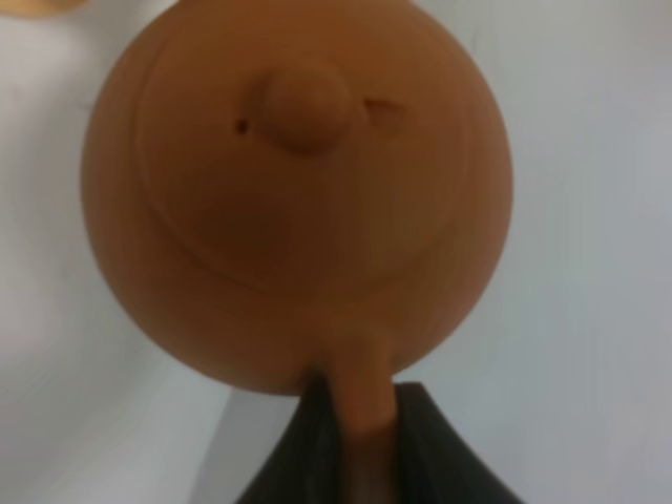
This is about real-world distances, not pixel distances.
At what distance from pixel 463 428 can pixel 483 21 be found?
213 mm

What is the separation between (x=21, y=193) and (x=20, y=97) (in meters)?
0.027

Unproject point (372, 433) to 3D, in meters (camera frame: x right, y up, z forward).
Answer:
(0.006, -0.027, 0.098)

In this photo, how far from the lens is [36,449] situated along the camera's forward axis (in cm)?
21.8

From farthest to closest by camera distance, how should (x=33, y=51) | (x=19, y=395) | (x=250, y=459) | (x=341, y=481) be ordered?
(x=250, y=459) > (x=19, y=395) > (x=33, y=51) > (x=341, y=481)

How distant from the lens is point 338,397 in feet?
0.339

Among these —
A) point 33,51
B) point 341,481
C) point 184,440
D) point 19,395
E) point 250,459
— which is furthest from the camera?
point 250,459

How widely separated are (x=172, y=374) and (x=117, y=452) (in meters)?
0.038

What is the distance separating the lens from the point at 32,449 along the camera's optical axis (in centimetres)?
21.6

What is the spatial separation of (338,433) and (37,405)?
15.1 cm

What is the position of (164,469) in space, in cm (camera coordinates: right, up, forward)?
(-7.9, -9.9, 29.6)

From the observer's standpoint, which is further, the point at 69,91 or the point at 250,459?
the point at 250,459

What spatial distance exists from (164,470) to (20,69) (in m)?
0.196

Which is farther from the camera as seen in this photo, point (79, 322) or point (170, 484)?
point (170, 484)

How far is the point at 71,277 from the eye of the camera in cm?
20.8

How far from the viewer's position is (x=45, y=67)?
17.5cm

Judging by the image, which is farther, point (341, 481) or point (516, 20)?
point (516, 20)

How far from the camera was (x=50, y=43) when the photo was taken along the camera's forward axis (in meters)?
0.174

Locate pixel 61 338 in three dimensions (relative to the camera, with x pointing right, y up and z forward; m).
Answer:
(-0.090, -0.027, 0.212)

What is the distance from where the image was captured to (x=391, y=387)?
4.13 inches

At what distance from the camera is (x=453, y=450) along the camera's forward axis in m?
0.090

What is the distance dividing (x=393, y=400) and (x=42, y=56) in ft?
0.449

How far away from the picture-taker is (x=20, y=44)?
166mm
